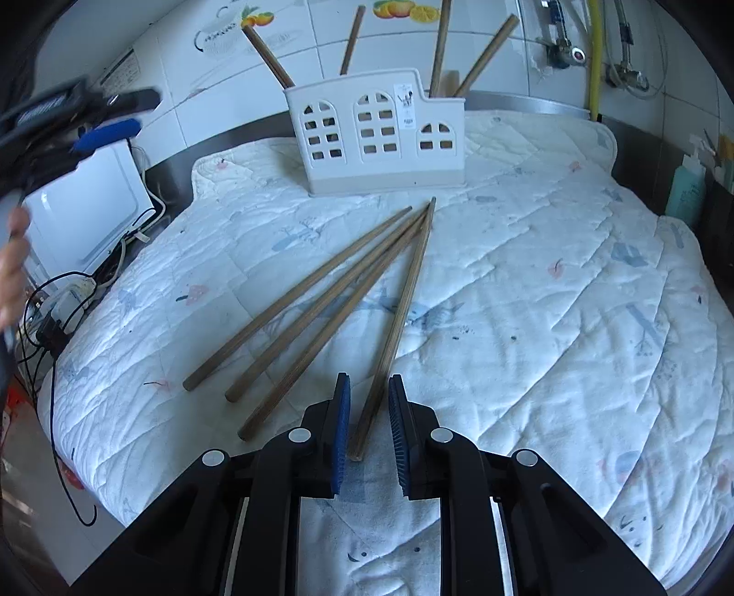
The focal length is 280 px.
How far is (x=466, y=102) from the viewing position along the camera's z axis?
0.319 m

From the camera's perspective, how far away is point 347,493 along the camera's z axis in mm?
99

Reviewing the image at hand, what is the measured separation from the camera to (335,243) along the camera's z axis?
0.234 meters

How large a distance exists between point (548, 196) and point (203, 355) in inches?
14.49

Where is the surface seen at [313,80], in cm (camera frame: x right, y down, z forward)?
(-8.7, -37.9, 34.3)

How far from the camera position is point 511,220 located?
225mm

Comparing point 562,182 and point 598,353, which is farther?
point 562,182

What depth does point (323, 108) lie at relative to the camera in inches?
9.52

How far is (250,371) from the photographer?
149 millimetres

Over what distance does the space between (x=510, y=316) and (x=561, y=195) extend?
23.2 centimetres

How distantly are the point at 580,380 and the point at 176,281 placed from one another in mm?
336

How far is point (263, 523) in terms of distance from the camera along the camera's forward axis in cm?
4.4

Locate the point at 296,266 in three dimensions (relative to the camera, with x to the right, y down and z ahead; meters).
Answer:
(-0.055, -0.036, 0.217)

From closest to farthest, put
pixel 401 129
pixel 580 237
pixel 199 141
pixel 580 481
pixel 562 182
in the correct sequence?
1. pixel 580 481
2. pixel 580 237
3. pixel 401 129
4. pixel 562 182
5. pixel 199 141

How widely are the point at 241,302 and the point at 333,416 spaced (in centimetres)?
14.2

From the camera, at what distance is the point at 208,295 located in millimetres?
211

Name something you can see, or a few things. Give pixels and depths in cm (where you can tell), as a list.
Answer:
- white appliance (87, 211)
- white quilted mat (527, 293): 15.9 cm

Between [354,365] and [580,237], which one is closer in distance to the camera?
[354,365]
